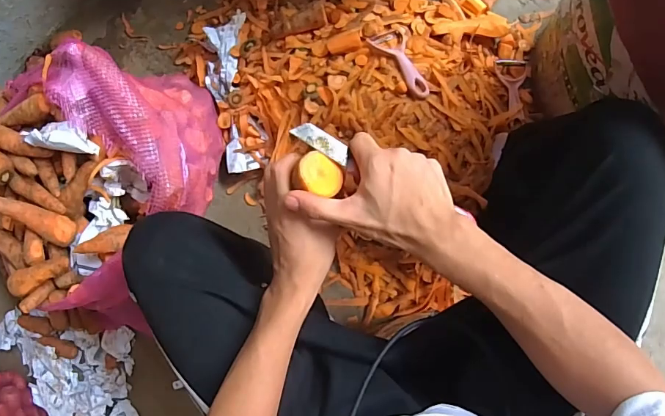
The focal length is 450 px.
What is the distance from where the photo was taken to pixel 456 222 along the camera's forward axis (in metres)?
0.350

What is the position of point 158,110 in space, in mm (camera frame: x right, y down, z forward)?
(-252, -149, 623)

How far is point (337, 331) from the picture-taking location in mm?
439

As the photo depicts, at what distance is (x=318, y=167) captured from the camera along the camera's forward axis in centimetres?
38.2

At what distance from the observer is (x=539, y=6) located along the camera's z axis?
74.1cm

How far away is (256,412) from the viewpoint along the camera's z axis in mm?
360

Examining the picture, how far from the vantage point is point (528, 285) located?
12.60 inches

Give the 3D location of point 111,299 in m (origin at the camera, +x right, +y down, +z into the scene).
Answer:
(-0.384, 0.153, 0.706)

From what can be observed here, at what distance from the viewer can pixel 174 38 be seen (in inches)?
33.74

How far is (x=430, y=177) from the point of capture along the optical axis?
36.9 centimetres

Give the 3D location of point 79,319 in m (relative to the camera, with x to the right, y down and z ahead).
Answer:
(-0.545, 0.233, 0.843)

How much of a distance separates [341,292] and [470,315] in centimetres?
44.9

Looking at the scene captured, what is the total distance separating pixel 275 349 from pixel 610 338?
0.928ft

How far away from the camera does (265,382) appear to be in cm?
37.2
